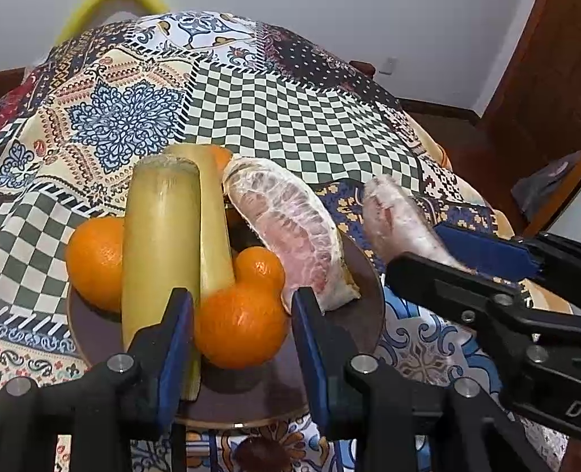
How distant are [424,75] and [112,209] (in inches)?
74.73

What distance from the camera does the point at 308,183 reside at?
0.32 meters

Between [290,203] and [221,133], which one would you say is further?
[221,133]

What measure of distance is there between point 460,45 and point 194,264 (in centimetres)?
203.3

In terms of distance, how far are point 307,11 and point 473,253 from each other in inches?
55.38

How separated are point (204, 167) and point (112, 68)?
247mm

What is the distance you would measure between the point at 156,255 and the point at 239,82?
1.058 ft

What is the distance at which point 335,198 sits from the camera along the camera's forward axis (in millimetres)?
308

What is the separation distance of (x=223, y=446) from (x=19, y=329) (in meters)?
0.13

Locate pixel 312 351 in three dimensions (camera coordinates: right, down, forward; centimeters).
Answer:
(0.6, 3.0, 8.8)

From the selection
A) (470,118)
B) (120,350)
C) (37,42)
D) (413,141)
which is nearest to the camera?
(120,350)

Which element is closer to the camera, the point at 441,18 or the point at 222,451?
the point at 222,451

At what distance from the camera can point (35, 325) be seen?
0.518 ft

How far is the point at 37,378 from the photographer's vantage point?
0.14 meters

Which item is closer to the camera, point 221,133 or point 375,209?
point 375,209

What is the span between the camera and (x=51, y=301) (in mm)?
175

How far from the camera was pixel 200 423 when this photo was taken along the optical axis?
134 millimetres

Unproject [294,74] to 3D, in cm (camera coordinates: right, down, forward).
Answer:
(1.0, -22.2, 44.8)

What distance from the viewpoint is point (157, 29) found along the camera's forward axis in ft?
1.26

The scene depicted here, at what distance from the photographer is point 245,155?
1.059ft

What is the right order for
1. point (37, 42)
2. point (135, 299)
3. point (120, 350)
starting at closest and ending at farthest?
point (135, 299)
point (120, 350)
point (37, 42)

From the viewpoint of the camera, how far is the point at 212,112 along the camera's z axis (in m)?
0.35

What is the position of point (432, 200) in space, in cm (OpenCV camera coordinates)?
(14.3, -3.3, 32.8)
